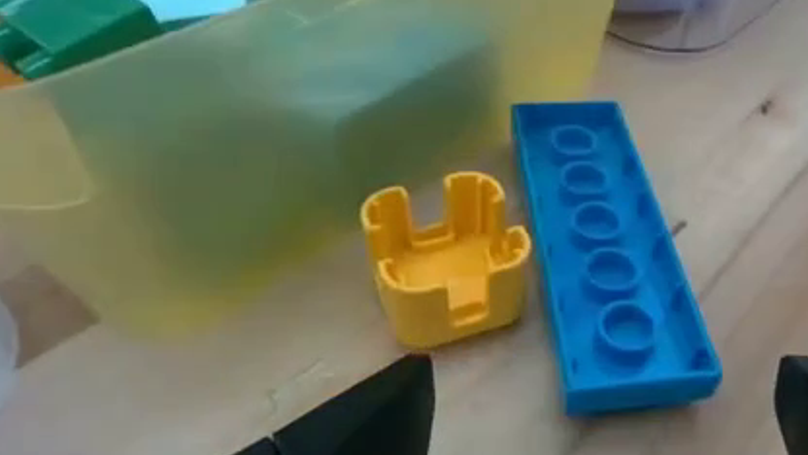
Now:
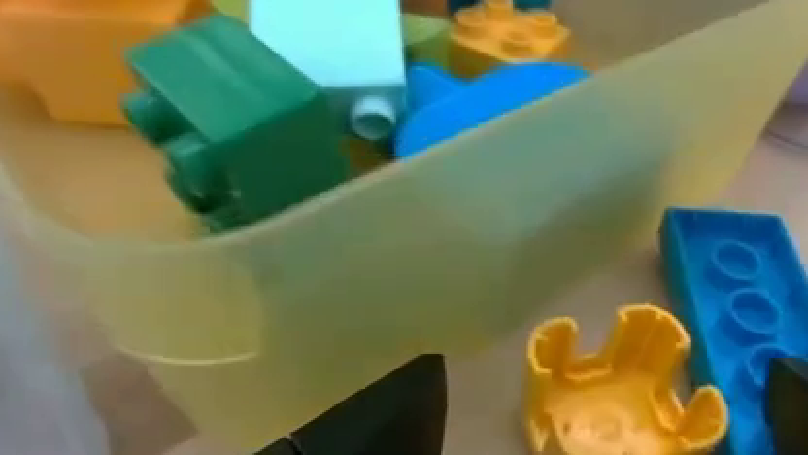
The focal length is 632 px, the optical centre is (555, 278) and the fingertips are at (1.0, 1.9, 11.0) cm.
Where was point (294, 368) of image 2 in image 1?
[136, 222]
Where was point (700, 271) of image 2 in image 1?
[539, 152]
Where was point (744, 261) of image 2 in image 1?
[582, 141]
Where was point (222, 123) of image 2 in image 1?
[60, 38]
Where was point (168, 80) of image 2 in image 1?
[14, 12]
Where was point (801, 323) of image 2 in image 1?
[628, 185]
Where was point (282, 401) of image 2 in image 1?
[142, 266]
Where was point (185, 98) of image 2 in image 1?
[28, 22]
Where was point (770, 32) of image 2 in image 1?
out of view
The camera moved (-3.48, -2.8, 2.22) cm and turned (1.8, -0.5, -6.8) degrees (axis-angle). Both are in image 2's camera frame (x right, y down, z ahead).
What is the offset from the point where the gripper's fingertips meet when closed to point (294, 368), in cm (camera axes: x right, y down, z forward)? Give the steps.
Match in image 1: (136, 222)
Lens distortion: small
Corrected for the turn = (136, 222) rotated by (-1.8, 0.5, 6.8) degrees = (154, 194)
Shift in y = 194 − 368 = -174 px
Pixels from centre = 194 − 278 = -84 px
Depth = (focal length × move down − pixels from centre × move ahead) ÷ shift = (632 × (-2.8) − (-84) × 2.22) ÷ (-174) = (-1769.6 − (-186.48)) ÷ (-174) = -1583.12 ÷ (-174) = 9.1 cm
Right of the camera = (x − centre x) × depth ÷ focal length = (294 − 555) × 9.1 ÷ 632 = -3.8 cm
Down from the camera = (y − centre y) × depth ÷ focal length = (368 − 278) × 9.1 ÷ 632 = 1.3 cm
Offset = (right, down, depth) − fingertips = (-3.8, 1.3, 9.1) − (1.0, 1.9, 11.0) = (-4.8, -0.6, -1.9) cm
If I closed now, would that point be between the fingertips? maybe
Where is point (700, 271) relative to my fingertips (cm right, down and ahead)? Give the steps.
Match in image 1: (539, 152)
Lens distortion: small
Corrected for the turn = (539, 152) rotated by (-1.8, 0.5, 6.8) degrees = (558, 172)
Shift in x = 558 − 700 = -142 px
Pixels from centre = 558 − 555 = 3 px
Depth = (focal length × move right − pixels from centre × move ahead) ÷ shift = (632 × (-3.48) − 3 × 2.22) ÷ (-142) = (-2199.36 − 6.66) ÷ (-142) = -2206.02 ÷ (-142) = 15.5 cm
Right of the camera = (x − centre x) × depth ÷ focal length = (700 − 555) × 15.5 ÷ 632 = 3.6 cm
Down from the camera = (y − centre y) × depth ÷ focal length = (271 − 278) × 15.5 ÷ 632 = -0.2 cm
Offset = (right, down, depth) − fingertips = (3.6, -0.2, 15.5) − (1.0, 1.9, 11.0) = (2.6, -2.1, 4.5) cm
If I closed now, would that point be between the fingertips? no
